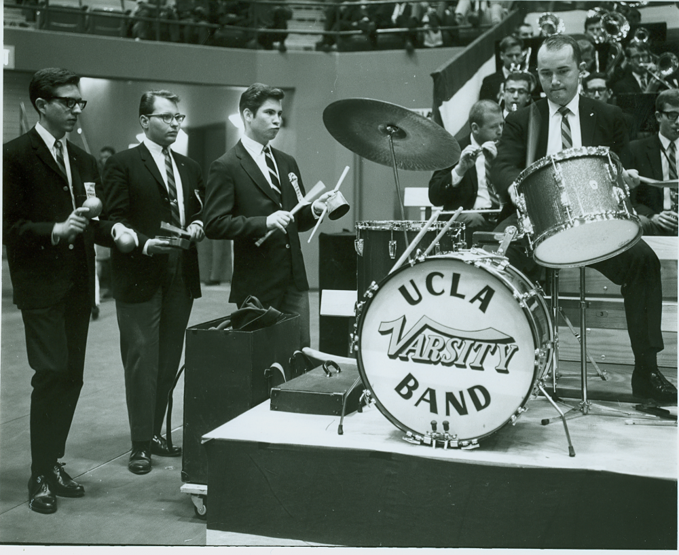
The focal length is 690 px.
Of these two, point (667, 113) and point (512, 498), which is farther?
point (667, 113)

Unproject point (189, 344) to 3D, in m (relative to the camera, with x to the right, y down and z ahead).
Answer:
(-0.66, 0.29, 3.04)

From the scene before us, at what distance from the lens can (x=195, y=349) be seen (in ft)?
9.97

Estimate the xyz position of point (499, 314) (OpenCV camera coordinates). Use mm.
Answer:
(544, 127, 2365)

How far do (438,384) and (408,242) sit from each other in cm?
106

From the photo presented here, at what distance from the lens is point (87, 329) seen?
128 inches

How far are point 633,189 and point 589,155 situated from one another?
1107 mm

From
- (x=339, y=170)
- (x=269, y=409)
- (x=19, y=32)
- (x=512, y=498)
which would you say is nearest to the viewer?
(x=512, y=498)

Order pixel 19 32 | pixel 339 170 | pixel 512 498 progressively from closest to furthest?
pixel 512 498, pixel 19 32, pixel 339 170

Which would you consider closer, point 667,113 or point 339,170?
point 667,113

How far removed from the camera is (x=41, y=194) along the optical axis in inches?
120

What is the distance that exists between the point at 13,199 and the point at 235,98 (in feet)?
7.73

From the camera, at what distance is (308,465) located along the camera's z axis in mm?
2537

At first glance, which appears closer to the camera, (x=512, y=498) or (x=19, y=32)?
(x=512, y=498)

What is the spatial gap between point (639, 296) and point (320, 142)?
234cm

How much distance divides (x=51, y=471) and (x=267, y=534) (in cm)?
114

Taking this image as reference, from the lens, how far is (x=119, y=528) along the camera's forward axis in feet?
9.52

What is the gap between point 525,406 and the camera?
2393 millimetres

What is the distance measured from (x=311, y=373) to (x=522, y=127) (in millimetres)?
1524

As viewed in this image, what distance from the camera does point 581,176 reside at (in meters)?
2.54

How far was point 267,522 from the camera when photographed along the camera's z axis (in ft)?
8.54

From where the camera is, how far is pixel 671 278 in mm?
3623

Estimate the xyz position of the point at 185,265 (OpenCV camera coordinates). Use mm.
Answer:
(-830, -66, 3734)
